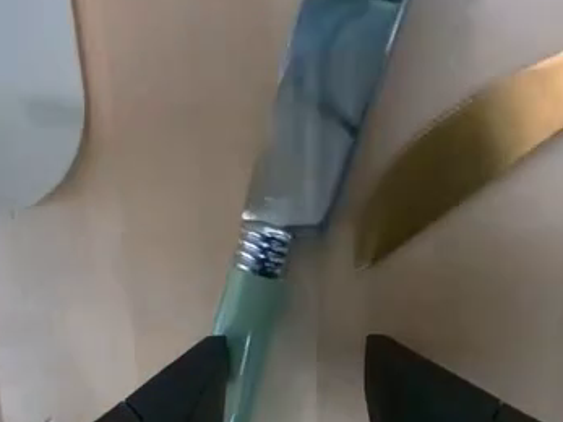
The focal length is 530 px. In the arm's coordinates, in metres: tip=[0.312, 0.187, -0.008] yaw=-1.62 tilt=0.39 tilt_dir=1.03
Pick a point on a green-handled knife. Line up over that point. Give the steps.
Green-handled knife: at (354, 2)
Spot straight below the gripper: (303, 360)
Offset right in the picture ≈ 0.011 m
Offset up in the picture ≈ 0.068 m
Picture right, in the arm's axes = (cos(yaw), sin(yaw)) = (cos(-1.62), sin(-1.62)) = (-0.049, -0.999)
Picture up, in the arm's axes = (-sin(yaw), cos(yaw)) = (0.999, -0.049)
Move = offset right * picture right + offset up * picture up = 0.011 * (-0.049, -0.999) + 0.068 * (0.999, -0.049) = (0.067, -0.014) m
Target = tip + move = (0.312, 0.187) + (0.067, -0.014) = (0.379, 0.173) m
Distance to move = sqrt(0.067^2 + (-0.014)^2) = 0.068 m
Already lined up (within 0.02 m)? 0.068 >= 0.02, so no
